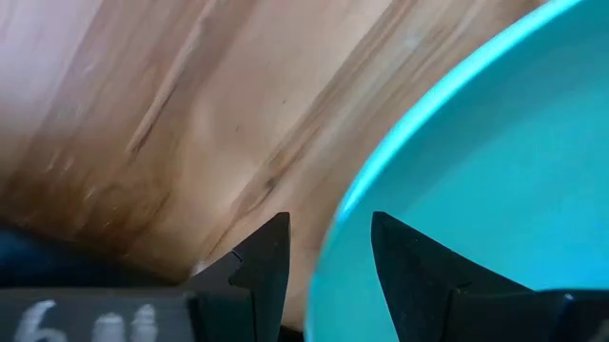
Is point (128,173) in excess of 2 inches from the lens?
Yes.

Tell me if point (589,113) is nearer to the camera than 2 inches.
No.

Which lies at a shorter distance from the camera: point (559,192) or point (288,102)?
Point (288,102) is nearer the lens.

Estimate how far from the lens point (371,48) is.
4.1 inches or so.

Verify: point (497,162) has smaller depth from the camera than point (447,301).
No.

